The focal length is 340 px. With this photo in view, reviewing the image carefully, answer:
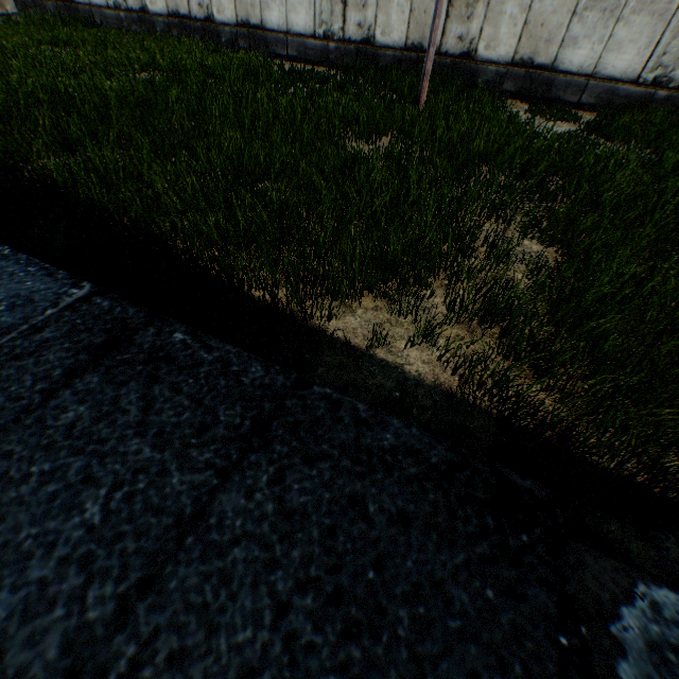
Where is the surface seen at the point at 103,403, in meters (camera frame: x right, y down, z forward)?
(-1.59, 0.43, 2.29)

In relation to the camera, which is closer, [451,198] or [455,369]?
[455,369]

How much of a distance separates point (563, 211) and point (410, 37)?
10.4 metres

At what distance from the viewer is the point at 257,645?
1.52 m

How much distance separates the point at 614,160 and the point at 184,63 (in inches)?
497

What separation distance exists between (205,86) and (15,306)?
31.6ft

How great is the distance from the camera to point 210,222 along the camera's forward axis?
423 cm

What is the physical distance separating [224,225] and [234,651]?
428cm

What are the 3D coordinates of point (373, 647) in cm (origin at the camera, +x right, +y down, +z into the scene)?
(16, 139, 154)

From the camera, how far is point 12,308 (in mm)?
2842

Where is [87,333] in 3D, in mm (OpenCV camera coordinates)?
(-2002, -46, 2697)

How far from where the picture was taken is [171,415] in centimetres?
226

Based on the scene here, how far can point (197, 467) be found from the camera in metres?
2.04

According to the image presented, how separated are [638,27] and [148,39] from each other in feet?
54.1

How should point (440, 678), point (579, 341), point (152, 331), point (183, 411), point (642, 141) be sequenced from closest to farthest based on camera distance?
point (440, 678) < point (183, 411) < point (152, 331) < point (579, 341) < point (642, 141)

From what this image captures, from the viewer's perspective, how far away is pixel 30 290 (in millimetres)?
3002

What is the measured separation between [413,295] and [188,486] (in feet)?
10.4

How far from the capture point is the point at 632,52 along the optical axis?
9.88m

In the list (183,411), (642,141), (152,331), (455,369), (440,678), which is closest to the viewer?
(440,678)

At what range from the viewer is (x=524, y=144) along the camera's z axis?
7523 mm

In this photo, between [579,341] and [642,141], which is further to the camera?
[642,141]

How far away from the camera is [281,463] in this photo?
2.08m

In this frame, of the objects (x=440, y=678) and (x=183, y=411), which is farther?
(x=183, y=411)
